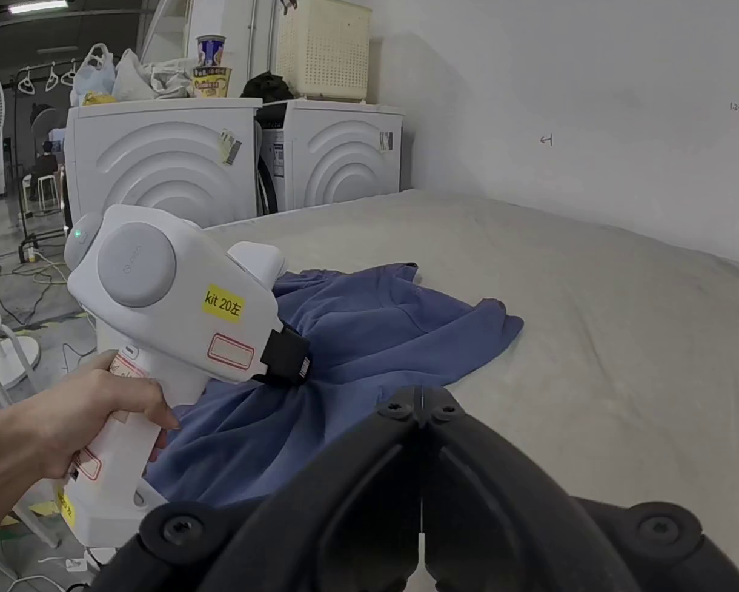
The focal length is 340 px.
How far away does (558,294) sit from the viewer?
46.7 cm

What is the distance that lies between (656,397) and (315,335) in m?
0.37

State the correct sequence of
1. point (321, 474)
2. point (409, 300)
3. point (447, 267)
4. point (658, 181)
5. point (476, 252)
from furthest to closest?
point (658, 181) → point (476, 252) → point (447, 267) → point (409, 300) → point (321, 474)

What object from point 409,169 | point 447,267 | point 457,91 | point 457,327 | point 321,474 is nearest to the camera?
point 321,474

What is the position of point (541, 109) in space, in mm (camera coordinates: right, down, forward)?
(590, -636, 963)

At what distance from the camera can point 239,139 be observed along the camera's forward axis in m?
0.89

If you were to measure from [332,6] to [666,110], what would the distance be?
1.33 m

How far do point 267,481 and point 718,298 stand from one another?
2.365ft

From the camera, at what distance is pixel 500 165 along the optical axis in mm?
1161

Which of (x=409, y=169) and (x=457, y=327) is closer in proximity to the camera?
(x=457, y=327)

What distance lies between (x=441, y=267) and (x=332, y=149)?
74.7 cm

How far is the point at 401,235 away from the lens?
2.431 ft

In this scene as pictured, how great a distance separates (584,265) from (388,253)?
1.238ft

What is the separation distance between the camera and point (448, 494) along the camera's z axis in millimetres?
79

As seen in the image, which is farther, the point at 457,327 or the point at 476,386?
the point at 457,327

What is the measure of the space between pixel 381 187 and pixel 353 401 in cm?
117.2

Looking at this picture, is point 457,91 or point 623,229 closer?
point 623,229

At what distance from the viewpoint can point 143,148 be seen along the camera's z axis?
725 mm

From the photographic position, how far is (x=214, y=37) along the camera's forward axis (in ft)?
2.51

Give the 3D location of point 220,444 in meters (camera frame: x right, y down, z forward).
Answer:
(-0.117, 0.117, 0.242)

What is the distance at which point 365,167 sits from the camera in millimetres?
1240

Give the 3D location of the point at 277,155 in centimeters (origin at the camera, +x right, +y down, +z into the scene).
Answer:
(-30.5, -43.5, 102.0)

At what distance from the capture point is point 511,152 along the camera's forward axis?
110.8 cm
